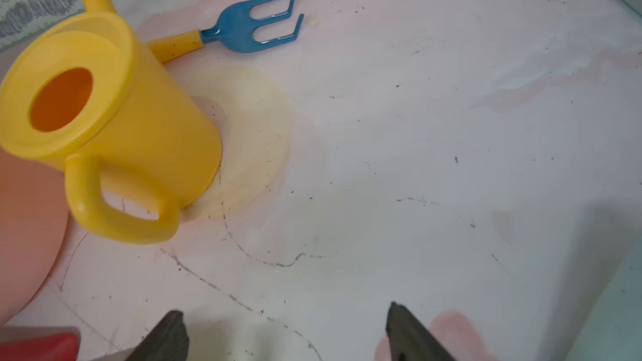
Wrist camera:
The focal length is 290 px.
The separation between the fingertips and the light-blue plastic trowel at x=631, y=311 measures 0.18 metres.
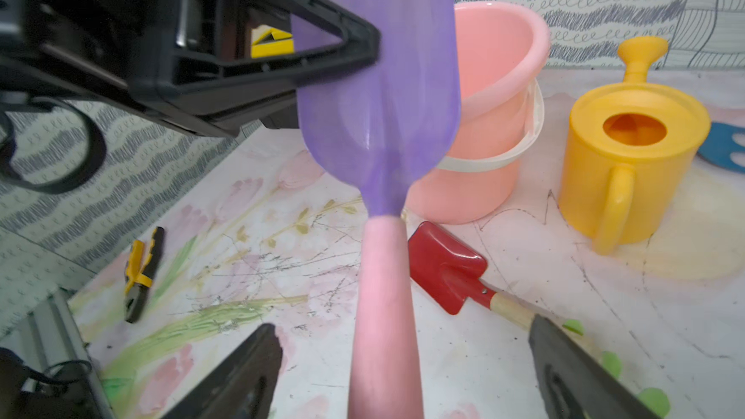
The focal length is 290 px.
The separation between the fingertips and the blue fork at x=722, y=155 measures 0.43 metres.
